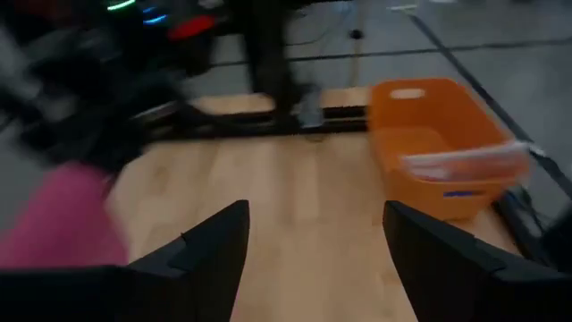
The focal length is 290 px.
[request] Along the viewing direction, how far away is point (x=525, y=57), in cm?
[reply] 239.8 centimetres
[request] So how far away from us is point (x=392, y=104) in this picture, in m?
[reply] 0.603 metres
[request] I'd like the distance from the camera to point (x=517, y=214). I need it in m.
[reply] 0.455 metres
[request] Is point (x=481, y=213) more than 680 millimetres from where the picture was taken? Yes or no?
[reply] No
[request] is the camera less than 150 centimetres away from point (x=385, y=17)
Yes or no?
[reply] No
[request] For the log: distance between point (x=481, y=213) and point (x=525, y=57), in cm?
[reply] 271.0 centimetres
